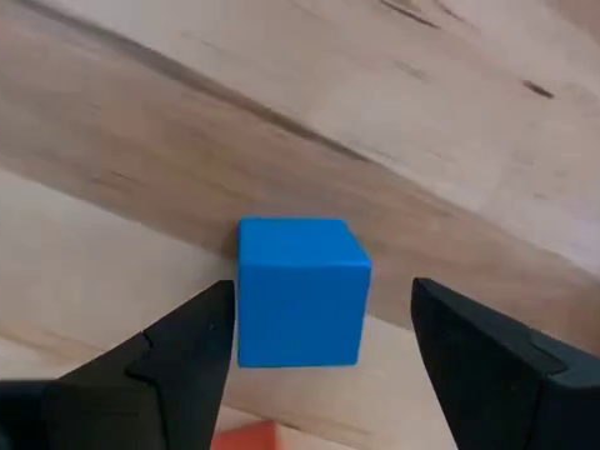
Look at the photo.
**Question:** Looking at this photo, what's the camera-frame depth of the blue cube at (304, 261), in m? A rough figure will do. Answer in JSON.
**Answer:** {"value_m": 0.09}

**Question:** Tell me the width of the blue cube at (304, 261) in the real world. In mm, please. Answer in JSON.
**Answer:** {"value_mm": 29}

